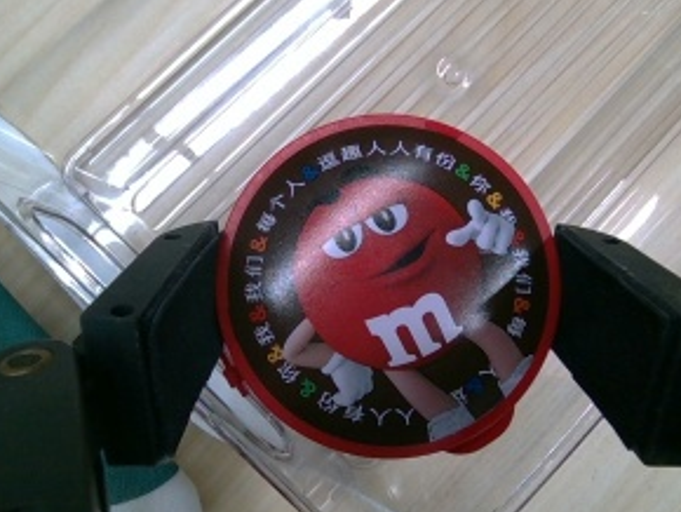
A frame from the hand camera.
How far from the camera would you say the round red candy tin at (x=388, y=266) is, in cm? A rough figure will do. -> 8 centimetres
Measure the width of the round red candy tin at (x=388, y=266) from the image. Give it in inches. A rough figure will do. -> 2 inches
